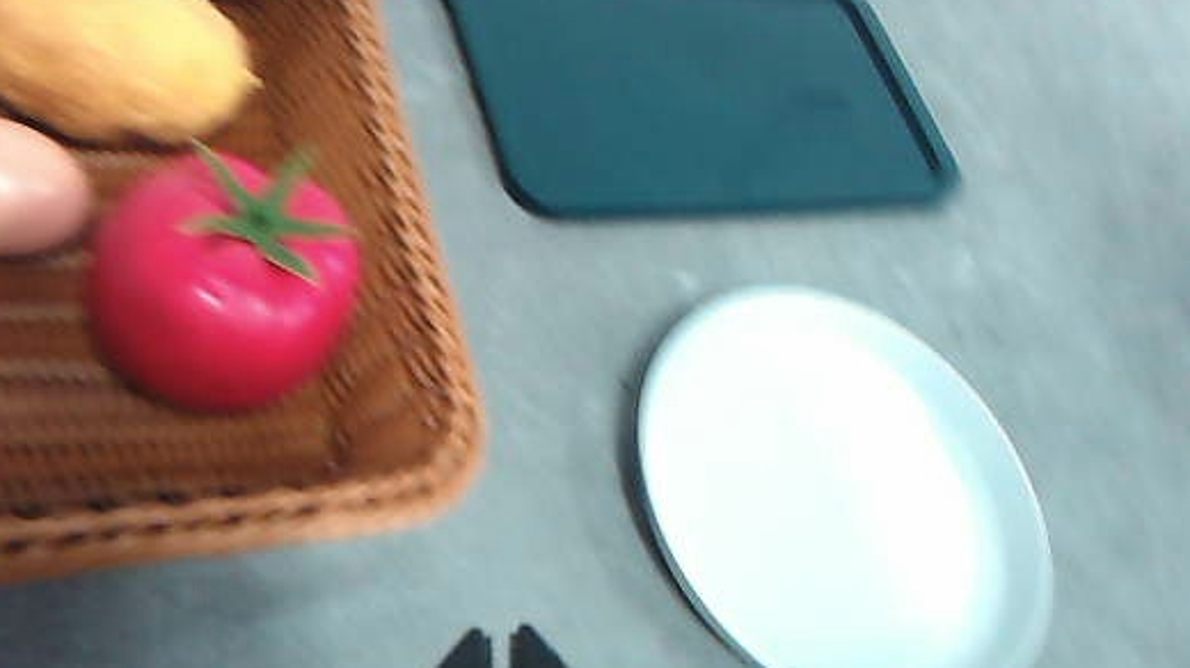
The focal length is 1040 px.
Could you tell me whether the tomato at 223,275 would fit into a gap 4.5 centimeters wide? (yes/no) no
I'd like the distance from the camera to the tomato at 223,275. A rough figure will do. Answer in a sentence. The tomato at 223,275 has a depth from the camera of 29 centimeters.
